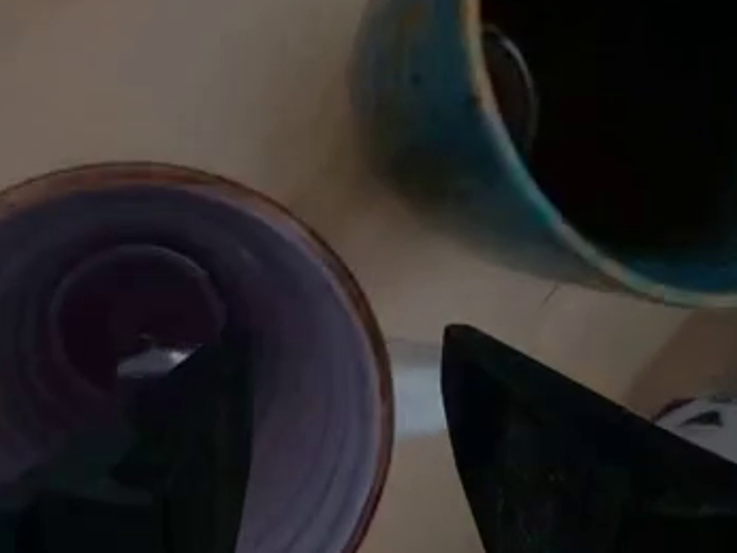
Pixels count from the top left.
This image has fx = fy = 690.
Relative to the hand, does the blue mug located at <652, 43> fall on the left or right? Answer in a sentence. To reach the blue mug located at <652, 43>, the hand has to go right.
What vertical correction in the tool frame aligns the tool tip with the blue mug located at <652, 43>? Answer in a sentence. The up/down offset of the blue mug located at <652, 43> from the tool axis, in the gripper's frame, is 1.6 in up.
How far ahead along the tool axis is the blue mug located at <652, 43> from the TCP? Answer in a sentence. For the fingertips to be even with the blue mug located at <652, 43>, the arm must advance 3.7 in.
